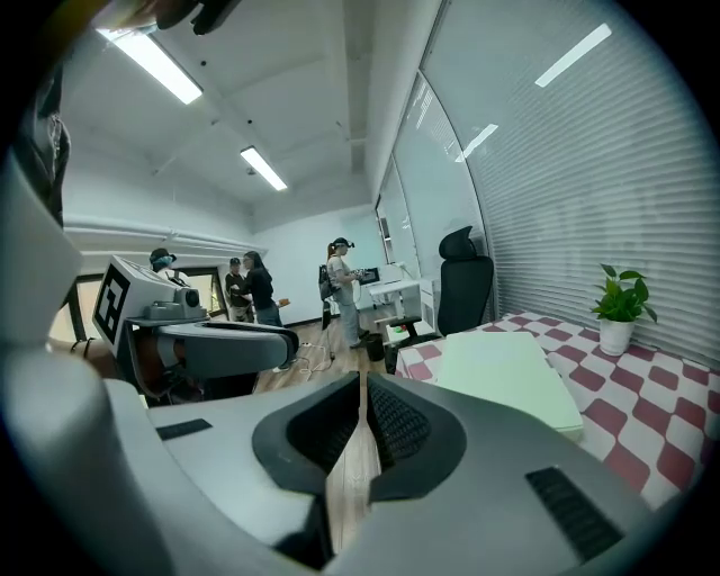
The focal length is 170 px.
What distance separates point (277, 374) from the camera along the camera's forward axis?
6.518 ft

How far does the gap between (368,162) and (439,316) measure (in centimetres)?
333.3

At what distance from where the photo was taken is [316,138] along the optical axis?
2318mm

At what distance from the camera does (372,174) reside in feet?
9.564

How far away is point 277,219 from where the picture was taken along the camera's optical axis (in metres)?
3.819

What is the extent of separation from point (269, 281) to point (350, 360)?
1.458 m

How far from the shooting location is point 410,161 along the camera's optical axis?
4.655 ft

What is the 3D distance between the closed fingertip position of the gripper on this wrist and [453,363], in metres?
0.356

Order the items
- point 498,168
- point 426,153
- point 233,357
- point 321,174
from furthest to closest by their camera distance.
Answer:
1. point 321,174
2. point 426,153
3. point 498,168
4. point 233,357

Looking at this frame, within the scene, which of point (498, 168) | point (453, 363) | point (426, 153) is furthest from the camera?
point (426, 153)

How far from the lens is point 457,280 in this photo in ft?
3.167

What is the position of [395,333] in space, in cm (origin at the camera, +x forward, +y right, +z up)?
(152.6, 29.8, -41.3)

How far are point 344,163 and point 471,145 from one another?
3507 millimetres

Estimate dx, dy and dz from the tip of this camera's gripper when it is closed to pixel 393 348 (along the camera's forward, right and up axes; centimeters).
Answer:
(108.3, 22.5, -37.9)

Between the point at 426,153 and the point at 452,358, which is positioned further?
the point at 426,153

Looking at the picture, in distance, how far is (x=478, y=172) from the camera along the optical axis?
2.245 ft

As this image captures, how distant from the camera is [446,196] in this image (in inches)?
41.30

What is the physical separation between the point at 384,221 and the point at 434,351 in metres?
3.599

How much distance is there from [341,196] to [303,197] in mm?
952

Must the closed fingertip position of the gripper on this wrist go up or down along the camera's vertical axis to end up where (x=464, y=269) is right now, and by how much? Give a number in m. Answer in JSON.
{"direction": "up", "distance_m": 0.166}

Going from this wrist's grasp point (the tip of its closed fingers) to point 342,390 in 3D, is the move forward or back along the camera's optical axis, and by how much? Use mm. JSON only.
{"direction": "back", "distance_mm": 21}

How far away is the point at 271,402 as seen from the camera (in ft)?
0.185

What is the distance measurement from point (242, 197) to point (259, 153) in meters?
2.175

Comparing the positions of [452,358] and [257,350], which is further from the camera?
[452,358]

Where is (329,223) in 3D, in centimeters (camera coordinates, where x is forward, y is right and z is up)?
(380.5, -80.3, 154.9)

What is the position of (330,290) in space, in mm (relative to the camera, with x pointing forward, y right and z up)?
(2229, -439, -24)

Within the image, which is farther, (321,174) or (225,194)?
(321,174)
